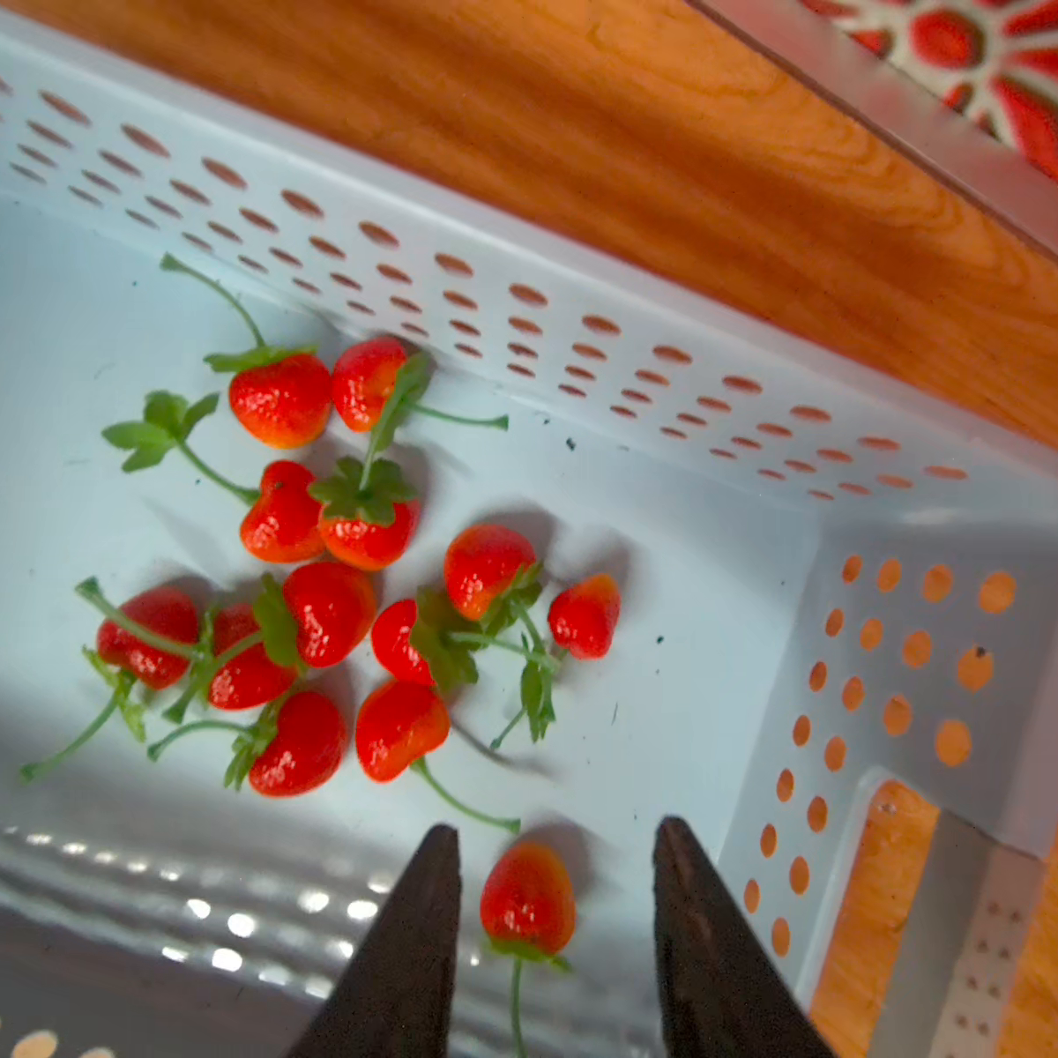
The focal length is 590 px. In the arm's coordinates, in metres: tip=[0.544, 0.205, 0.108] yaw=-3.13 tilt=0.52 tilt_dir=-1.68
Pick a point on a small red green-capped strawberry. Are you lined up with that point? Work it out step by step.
Small red green-capped strawberry: at (398, 729)
Spot straight below the gripper: (548, 722)
Error right in the image ≈ -0.042 m
Error up in the image ≈ -0.001 m
Image right, in the arm's axes = (cos(yaw), sin(yaw)) = (cos(-3.13), sin(-3.13)) = (-1.000, -0.012)
Image up, in the arm's axes = (-sin(yaw), cos(yaw)) = (0.012, -1.000)
Move = error right × image right + error up × image up = -0.042 × (-1.000, -0.012) + (-0.001) × (0.012, -1.000) = (0.042, 0.002) m
Goal = tip + move = (0.544, 0.205) + (0.042, 0.002) = (0.586, 0.207) m
Distance to move = √(0.042² + 0.002²) = 0.042 m
Lined up (within 0.02 m)? 0.042 ≥ 0.02, so no
